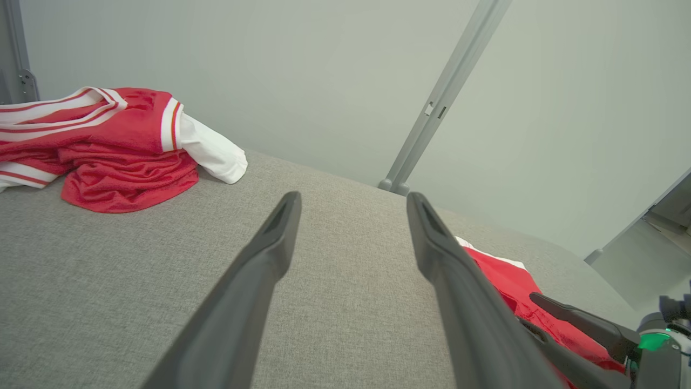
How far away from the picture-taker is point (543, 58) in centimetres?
61.6

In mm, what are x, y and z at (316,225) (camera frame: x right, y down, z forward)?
(-33, 47, 313)

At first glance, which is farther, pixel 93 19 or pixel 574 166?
pixel 574 166

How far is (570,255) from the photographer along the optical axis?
55.8cm

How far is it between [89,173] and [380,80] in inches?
22.20

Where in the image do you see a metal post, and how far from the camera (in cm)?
(447, 92), 65.5 cm

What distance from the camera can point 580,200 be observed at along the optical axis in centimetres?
85.6

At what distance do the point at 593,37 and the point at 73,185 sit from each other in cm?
98.4

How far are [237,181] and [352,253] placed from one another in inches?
6.61

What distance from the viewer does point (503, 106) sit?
26.80 inches

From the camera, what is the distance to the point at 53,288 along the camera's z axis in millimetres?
170

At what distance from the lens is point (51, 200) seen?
0.718 feet

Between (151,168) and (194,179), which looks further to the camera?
(194,179)

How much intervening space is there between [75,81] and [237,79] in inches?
15.11

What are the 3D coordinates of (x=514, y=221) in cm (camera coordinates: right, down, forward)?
(59.1, 12.3, 89.7)

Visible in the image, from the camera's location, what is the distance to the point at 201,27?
0.545 meters

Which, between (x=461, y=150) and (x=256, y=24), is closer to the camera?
(x=256, y=24)

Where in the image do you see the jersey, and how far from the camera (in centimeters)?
(118, 146), 24.5 centimeters

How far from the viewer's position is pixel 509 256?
425 mm

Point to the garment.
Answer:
(504, 280)
